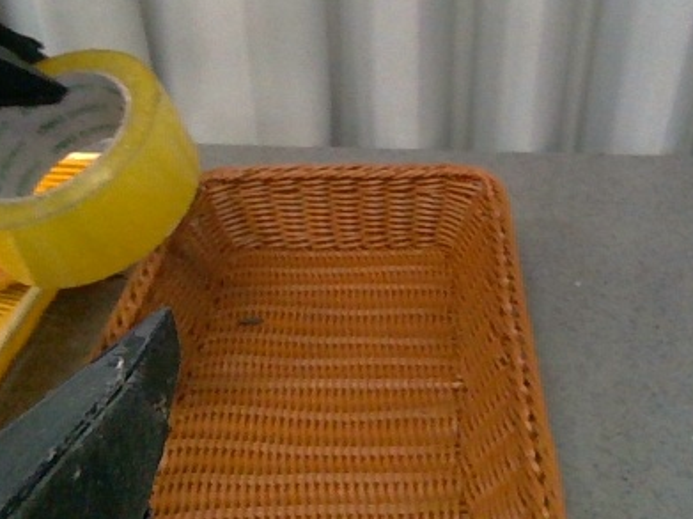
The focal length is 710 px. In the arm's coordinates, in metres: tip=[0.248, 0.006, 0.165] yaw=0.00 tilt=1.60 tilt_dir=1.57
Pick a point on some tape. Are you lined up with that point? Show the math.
Tape: pixel (71, 234)
Going straight down, the gripper lands: below the picture
Gap right in the picture ≈ -0.149 m
Gap up in the picture ≈ 0.173 m
Picture right, in the arm's axes = (cos(yaw), sin(yaw)) = (cos(0.00), sin(0.00)) = (1.000, 0.000)
Picture up, in the arm's axes = (-sin(yaw), cos(yaw)) = (0.000, 1.000)
Move = gap right · picture right + gap up · picture up = -0.149 · (1.000, 0.000) + 0.173 · (0.000, 1.000) = (-0.149, 0.173) m
New position = tip + move = (0.248, 0.006) + (-0.149, 0.173) = (0.099, 0.179) m
Length of the move = √((-0.149)² + 0.173²) = 0.228 m
Lined up (within 0.02 m)? 0.228 ≥ 0.02, so no
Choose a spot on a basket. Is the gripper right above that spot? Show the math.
Basket: pixel (358, 438)
Going straight down, the gripper lands: below the picture
Gap right in the picture ≈ -0.036 m
Gap up in the picture ≈ 0.203 m
Picture right, in the arm's axes = (cos(yaw), sin(yaw)) = (cos(0.00), sin(0.00)) = (1.000, 0.000)
Picture up, in the arm's axes = (-sin(yaw), cos(yaw)) = (0.000, 1.000)
Move = gap right · picture right + gap up · picture up = -0.036 · (1.000, 0.000) + 0.203 · (0.000, 1.000) = (-0.036, 0.203) m
New position = tip + move = (0.248, 0.006) + (-0.036, 0.203) = (0.212, 0.209) m
Length of the move = √((-0.036)² + 0.203²) = 0.206 m
Lined up (within 0.02 m)? 0.206 ≥ 0.02, so no
